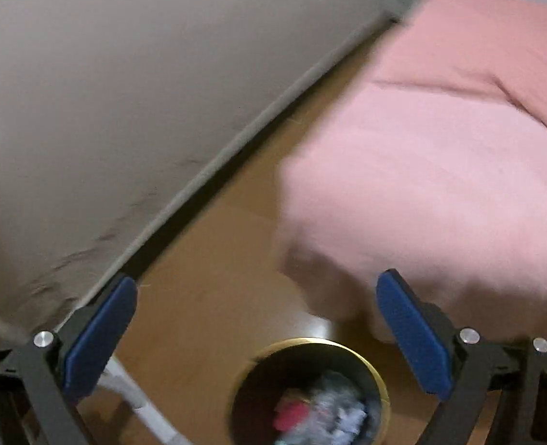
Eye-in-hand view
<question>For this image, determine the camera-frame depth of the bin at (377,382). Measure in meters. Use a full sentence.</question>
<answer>The camera sees the bin at (377,382) at a depth of 0.396 m.</answer>
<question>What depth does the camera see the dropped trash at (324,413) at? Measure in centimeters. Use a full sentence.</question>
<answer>Looking through the camera, the dropped trash at (324,413) is about 49.5 cm away.</answer>
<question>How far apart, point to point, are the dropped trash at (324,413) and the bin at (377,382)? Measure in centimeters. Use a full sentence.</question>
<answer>Measured in 3D, the distance from the dropped trash at (324,413) to the bin at (377,382) is 17.3 cm.</answer>
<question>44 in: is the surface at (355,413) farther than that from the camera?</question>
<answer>no</answer>
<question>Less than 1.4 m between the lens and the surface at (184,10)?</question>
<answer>yes</answer>
